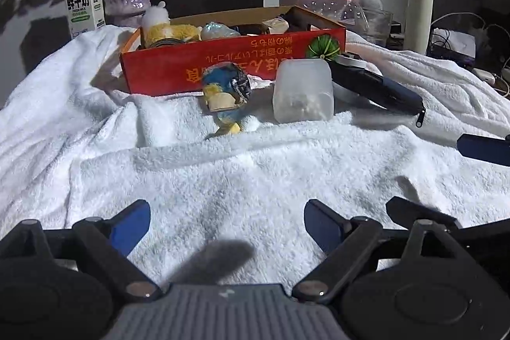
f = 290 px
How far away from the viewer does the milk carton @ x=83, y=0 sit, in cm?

56.5cm

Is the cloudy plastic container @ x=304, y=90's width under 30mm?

no

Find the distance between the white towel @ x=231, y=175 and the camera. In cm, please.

24.9cm

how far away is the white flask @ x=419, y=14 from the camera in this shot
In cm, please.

53.7cm

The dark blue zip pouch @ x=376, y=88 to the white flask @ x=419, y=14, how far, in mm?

447mm

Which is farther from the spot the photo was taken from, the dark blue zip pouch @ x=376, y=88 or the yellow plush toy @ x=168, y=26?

the yellow plush toy

